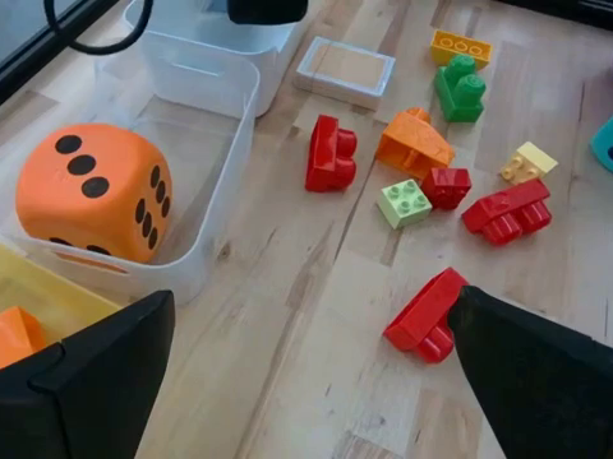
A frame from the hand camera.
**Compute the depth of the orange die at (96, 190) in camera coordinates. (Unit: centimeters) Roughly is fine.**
25 cm.

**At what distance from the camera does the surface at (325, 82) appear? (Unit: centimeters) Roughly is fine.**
42 cm.

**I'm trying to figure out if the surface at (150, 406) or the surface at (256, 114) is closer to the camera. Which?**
The surface at (150, 406).

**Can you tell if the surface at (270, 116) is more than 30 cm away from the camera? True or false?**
True.

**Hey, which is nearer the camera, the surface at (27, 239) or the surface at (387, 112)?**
The surface at (27, 239).

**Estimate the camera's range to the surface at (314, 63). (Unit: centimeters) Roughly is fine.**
43 cm.

